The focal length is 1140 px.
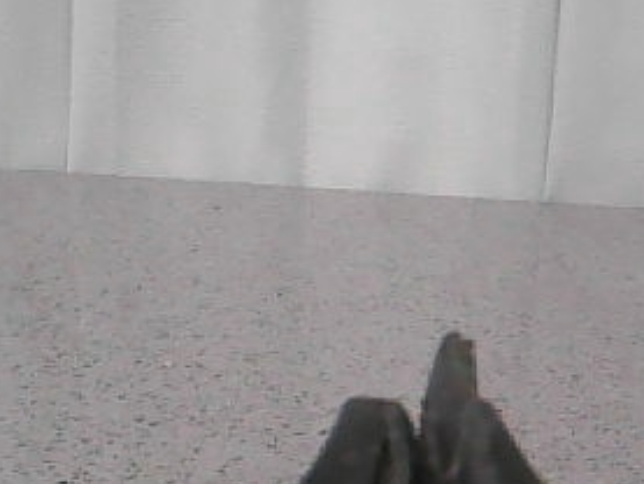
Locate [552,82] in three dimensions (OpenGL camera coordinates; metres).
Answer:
(0.150, 0.104, -0.733)

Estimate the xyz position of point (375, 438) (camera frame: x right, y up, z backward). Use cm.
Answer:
(0.5, -1.9, -11.2)

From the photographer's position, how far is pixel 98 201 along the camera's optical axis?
28.56 inches

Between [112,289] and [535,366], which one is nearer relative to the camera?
[535,366]

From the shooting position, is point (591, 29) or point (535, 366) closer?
point (535, 366)

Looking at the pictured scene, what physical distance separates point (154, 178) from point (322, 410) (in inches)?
15.38

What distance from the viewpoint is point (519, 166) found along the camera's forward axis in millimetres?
753

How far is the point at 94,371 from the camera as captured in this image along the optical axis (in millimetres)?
458

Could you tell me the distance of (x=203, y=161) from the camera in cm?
78.0

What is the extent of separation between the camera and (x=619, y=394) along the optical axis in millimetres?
444

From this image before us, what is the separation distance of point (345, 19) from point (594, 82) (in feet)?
0.55

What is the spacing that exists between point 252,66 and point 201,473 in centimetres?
42.2

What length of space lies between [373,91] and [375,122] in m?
0.02

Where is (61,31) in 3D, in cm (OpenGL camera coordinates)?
(-16.8, 13.7, -76.0)

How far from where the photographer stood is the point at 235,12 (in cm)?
74.4

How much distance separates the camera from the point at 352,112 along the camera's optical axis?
0.76 meters

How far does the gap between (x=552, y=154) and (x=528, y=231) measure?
88 mm

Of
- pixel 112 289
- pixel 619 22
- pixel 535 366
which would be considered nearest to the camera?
pixel 535 366

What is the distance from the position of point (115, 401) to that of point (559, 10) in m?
0.42

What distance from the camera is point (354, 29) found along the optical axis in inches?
29.08

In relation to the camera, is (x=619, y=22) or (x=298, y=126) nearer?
(x=619, y=22)

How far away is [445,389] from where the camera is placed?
0.410 feet

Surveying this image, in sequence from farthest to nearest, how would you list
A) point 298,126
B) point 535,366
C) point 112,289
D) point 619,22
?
point 298,126 → point 619,22 → point 112,289 → point 535,366
